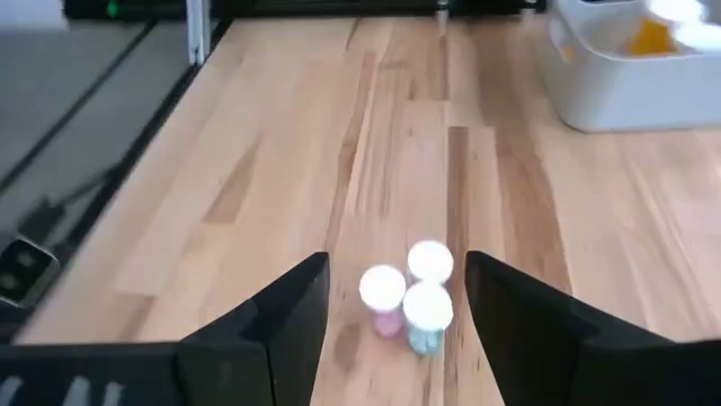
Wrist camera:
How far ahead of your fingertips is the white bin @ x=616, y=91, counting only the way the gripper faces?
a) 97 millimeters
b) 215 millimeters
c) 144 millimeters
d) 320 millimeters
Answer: b
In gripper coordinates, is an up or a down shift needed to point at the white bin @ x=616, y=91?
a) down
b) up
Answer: b
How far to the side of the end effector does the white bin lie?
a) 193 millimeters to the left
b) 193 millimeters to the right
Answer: b
